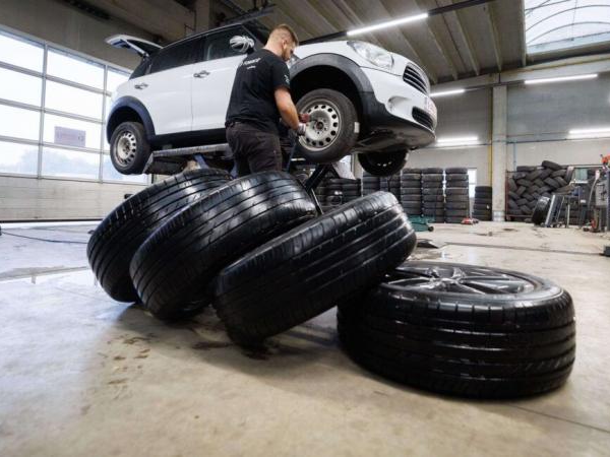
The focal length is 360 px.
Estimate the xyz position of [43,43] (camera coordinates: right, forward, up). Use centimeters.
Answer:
(-569, 814, 404)

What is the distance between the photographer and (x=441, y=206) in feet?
33.5

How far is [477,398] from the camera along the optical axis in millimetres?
989

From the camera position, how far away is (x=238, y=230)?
52.1 inches

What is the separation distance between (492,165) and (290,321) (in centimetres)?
1540

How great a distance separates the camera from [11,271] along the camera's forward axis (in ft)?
8.56

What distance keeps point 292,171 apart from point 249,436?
140 inches

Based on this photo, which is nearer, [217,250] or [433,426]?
[433,426]

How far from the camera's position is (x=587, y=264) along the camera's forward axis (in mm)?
3238

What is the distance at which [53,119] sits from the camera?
8408mm

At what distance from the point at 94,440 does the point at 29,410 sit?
0.25m

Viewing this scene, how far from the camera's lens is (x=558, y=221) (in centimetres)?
1066

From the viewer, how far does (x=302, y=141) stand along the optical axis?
10.5 ft

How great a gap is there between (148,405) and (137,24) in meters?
10.4

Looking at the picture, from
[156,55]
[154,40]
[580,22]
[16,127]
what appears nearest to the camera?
[156,55]

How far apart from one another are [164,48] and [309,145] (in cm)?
264

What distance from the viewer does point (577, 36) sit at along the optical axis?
12534 millimetres

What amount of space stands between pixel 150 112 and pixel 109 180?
6099 millimetres

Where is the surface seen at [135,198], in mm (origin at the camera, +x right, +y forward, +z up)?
(-771, 1687, 137)

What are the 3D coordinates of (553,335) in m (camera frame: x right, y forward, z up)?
(0.72, 1.02, -0.31)

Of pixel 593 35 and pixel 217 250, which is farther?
pixel 593 35

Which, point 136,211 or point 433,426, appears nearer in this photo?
point 433,426

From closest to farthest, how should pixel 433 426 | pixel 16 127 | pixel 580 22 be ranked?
pixel 433 426 → pixel 16 127 → pixel 580 22
